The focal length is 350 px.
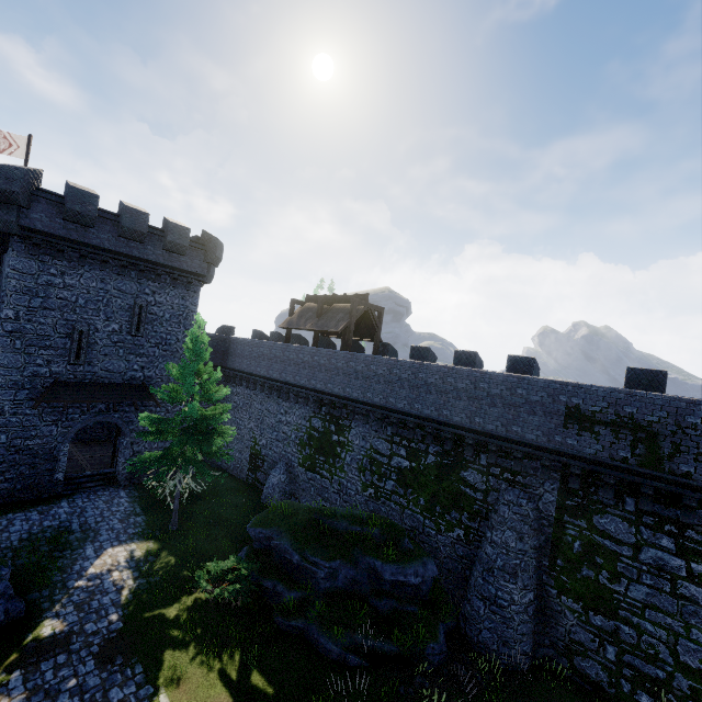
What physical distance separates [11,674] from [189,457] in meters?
8.16

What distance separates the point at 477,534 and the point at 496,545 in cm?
149

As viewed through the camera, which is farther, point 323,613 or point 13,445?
point 13,445

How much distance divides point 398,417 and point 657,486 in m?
9.85

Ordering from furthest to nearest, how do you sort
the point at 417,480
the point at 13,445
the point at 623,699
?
the point at 13,445 → the point at 417,480 → the point at 623,699

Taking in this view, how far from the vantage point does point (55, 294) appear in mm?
19234

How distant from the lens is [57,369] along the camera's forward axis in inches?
772

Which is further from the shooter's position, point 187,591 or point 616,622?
point 187,591

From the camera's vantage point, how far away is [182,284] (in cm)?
2414

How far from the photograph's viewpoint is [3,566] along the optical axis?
11898 millimetres

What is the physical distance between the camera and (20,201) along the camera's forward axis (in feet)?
56.5

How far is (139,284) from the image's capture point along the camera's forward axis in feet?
72.9

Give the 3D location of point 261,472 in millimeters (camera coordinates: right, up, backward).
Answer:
(-6435, -8725, -25266)

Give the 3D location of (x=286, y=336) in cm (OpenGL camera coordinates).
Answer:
(-467, 108, -2553)

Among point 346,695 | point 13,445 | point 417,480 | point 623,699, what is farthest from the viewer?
point 13,445

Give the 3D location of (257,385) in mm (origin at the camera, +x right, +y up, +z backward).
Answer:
(-7135, -2629, -26703)

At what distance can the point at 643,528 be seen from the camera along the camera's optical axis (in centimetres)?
1155

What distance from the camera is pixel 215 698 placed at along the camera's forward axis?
9.93m

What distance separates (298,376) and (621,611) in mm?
18108

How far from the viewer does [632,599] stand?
11555 mm

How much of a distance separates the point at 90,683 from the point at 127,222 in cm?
2079

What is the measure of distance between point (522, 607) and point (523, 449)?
550 centimetres

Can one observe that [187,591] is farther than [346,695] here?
Yes
